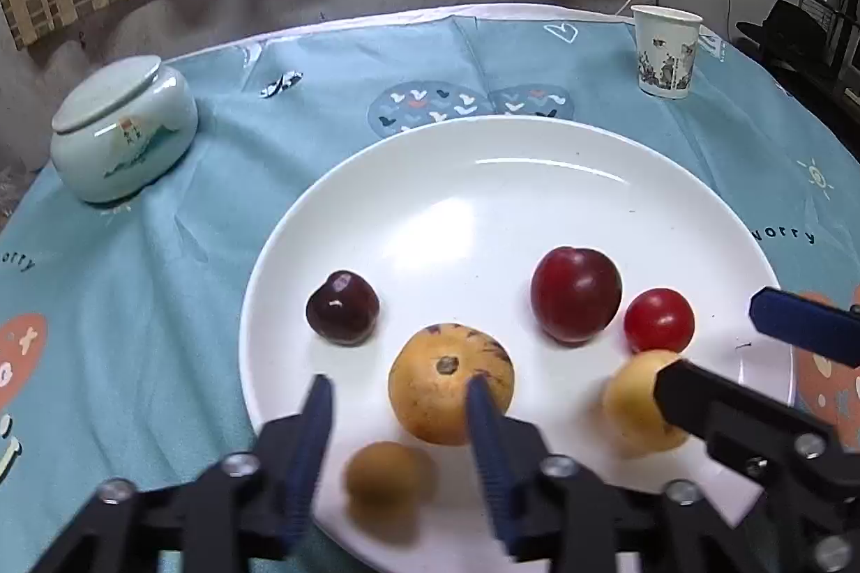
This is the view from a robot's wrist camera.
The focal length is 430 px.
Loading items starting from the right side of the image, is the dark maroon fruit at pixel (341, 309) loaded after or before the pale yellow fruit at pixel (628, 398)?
after
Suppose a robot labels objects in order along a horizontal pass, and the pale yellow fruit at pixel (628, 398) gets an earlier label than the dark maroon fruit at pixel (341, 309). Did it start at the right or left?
right
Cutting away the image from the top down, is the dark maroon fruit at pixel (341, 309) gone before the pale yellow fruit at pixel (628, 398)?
yes
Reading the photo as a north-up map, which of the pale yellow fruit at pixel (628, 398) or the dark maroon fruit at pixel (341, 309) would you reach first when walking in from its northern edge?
the dark maroon fruit
